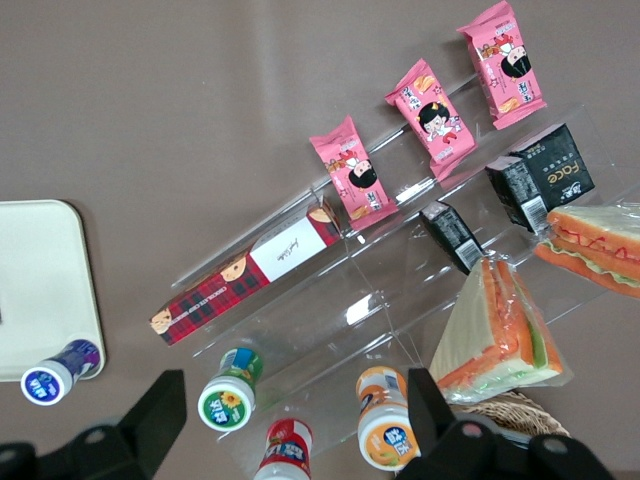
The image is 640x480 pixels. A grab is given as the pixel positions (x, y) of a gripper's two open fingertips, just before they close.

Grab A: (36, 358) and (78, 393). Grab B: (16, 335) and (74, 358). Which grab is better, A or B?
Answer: A

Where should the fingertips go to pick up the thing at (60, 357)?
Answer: [[40, 352], [79, 393]]

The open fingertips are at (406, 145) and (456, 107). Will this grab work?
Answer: Yes

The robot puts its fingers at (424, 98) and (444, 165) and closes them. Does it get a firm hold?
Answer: No

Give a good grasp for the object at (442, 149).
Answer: [[402, 140], [452, 99]]

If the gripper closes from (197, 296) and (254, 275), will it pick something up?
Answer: No

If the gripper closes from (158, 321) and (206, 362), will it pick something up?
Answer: No

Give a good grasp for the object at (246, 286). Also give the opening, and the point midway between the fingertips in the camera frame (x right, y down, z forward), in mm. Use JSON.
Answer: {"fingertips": [[230, 249], [262, 293]], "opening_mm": 64, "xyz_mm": [-90, 37, 449]}

